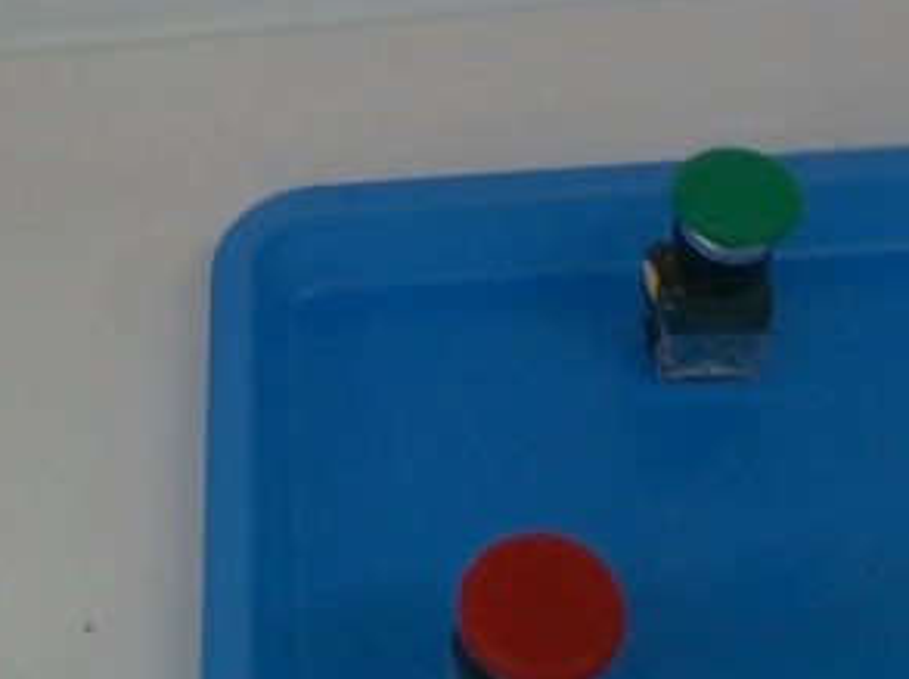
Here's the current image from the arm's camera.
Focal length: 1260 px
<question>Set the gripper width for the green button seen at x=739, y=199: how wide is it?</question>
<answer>Maybe 1.4 in.</answer>
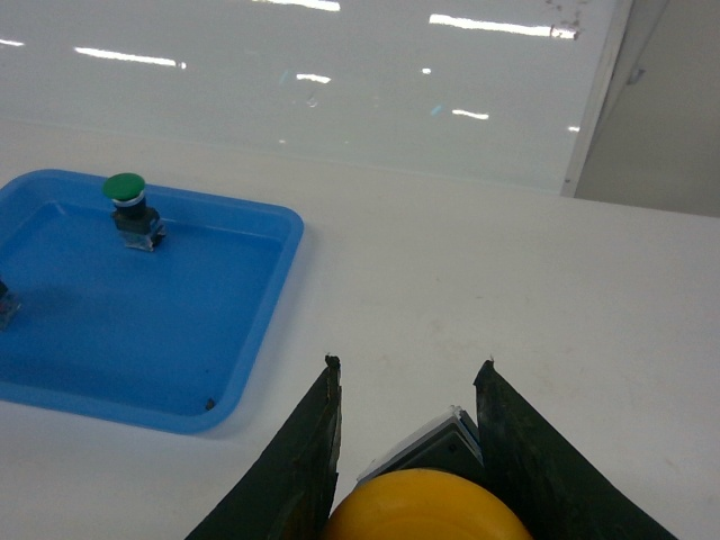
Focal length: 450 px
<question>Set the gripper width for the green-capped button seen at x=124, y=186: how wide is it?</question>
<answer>Maybe 1.5 in.</answer>
